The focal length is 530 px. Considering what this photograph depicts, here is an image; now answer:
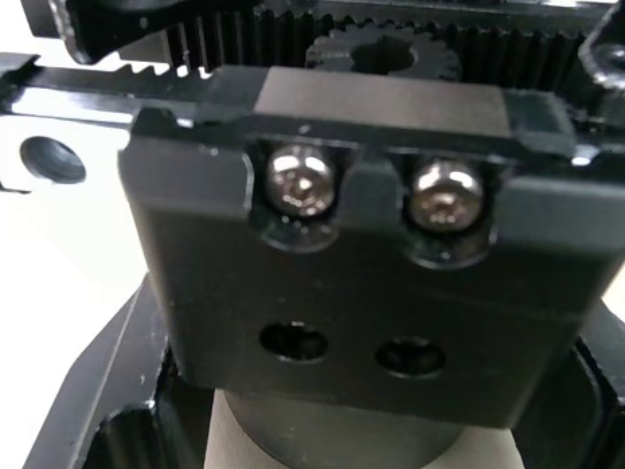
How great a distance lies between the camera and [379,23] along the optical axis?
62mm

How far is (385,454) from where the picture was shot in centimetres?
7.7

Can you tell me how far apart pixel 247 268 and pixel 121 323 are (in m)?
0.03

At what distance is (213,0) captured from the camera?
0.06 metres

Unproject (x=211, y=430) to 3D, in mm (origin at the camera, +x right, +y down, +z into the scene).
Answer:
(-17, 33, 92)

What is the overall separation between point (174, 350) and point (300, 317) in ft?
0.05

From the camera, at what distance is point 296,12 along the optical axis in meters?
0.06

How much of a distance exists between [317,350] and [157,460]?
2.4cm

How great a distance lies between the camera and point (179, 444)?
0.06 m

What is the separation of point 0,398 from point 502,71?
9.6cm

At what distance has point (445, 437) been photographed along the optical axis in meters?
0.08

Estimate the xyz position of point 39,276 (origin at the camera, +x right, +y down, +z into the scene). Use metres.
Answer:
(-0.058, 0.009, 0.112)

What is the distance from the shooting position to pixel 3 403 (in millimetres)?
92

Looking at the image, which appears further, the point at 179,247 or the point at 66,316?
the point at 66,316

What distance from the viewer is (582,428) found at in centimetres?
6.3

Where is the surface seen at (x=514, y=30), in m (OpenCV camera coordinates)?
(0.024, -0.024, 0.061)

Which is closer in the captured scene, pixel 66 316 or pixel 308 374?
pixel 308 374

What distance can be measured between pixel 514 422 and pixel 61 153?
0.06m

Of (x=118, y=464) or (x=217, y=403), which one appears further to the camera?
(x=217, y=403)

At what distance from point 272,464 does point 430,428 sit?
0.03 meters

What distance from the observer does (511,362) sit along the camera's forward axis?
0.168 ft
